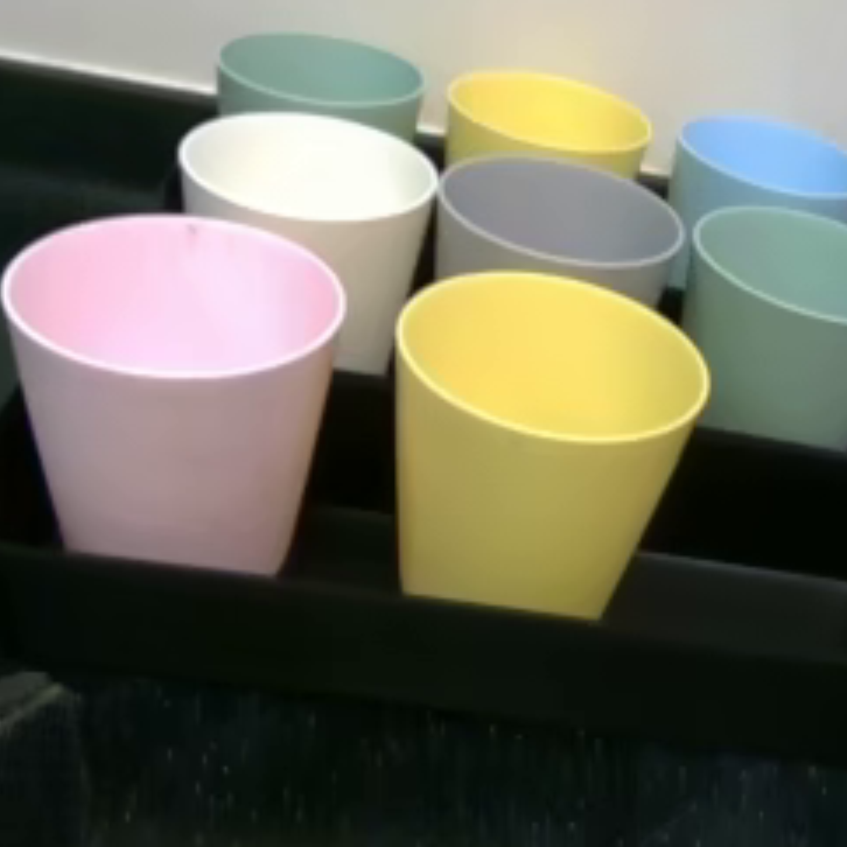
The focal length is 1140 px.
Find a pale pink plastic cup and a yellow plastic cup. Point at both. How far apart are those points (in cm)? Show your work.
Pale pink plastic cup: at (173, 383), depth ≈ 23.8 cm
Yellow plastic cup: at (544, 435), depth ≈ 24.7 cm
Difference in the image plane ≈ 7.9 cm
Depth difference = 24.7 - 23.8 = 0.9 cm
Straight-line distance = sqrt(difference in the image plane^2 + depth difference^2) = sqrt(7.9^2 + 0.9^2) = 8.0 cm
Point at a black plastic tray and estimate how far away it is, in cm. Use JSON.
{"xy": [519, 666], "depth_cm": 27.4}
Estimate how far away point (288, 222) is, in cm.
31.1
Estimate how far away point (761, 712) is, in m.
0.283
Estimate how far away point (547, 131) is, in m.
0.453
